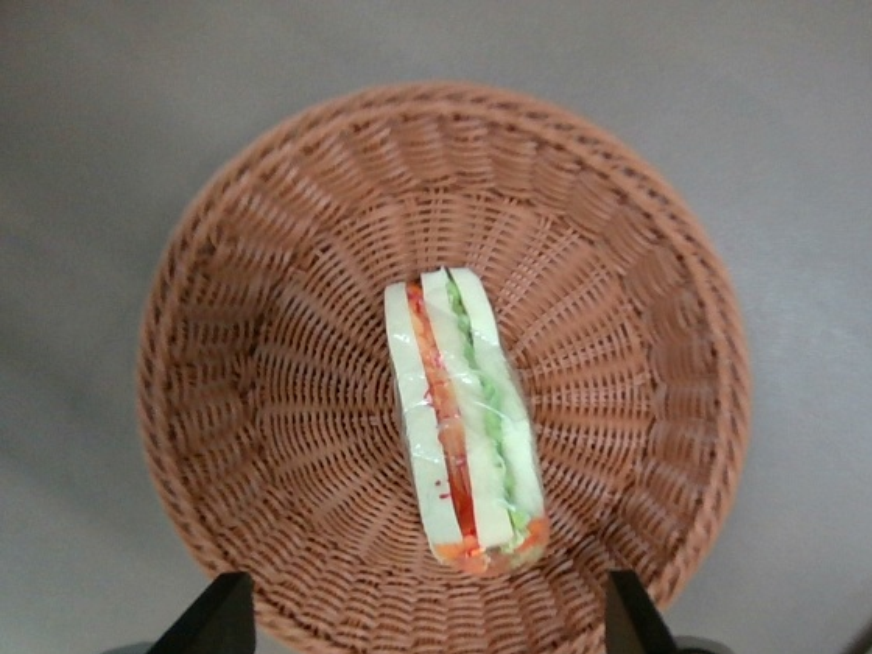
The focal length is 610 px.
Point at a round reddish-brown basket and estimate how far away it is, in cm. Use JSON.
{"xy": [281, 453], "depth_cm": 33.7}
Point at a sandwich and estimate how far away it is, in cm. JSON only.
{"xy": [463, 421], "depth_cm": 23.9}
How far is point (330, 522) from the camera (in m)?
0.34
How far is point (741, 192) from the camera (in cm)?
31.0
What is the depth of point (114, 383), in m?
0.35
